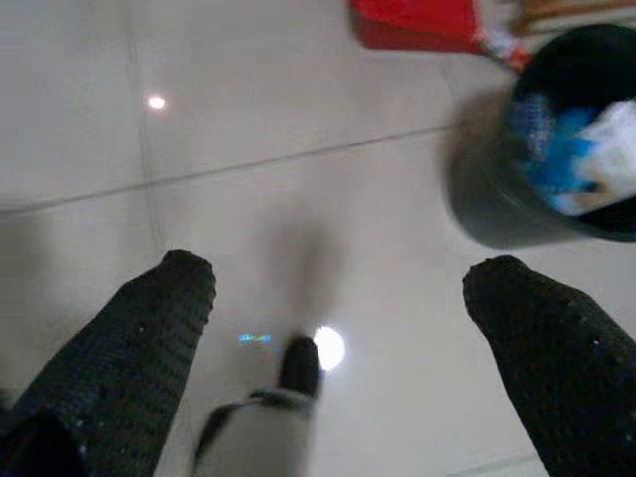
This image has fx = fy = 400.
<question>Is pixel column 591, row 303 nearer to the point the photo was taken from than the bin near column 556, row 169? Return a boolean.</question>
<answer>True</answer>
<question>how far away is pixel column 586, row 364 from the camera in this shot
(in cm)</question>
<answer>Approx. 6.3 centimetres.</answer>
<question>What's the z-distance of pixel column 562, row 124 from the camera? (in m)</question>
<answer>Approx. 0.508 metres.</answer>
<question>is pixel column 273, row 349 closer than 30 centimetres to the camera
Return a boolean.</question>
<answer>False</answer>
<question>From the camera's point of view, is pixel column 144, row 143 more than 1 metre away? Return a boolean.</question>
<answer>False</answer>
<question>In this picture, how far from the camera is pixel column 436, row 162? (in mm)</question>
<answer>Approx. 660 millimetres.</answer>
